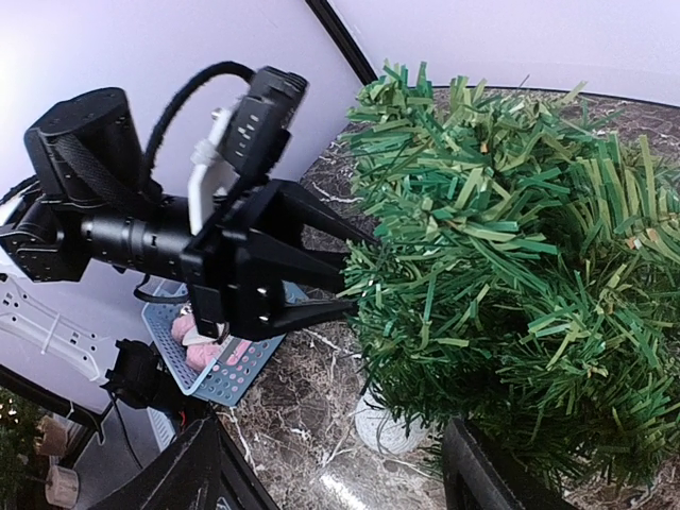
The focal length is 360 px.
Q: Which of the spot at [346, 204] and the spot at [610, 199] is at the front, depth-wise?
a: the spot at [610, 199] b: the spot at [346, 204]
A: a
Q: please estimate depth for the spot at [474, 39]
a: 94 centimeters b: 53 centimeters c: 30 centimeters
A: b
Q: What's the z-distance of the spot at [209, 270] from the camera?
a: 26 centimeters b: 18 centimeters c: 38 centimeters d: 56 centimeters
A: b
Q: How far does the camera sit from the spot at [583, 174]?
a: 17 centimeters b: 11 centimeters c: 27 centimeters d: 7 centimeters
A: d
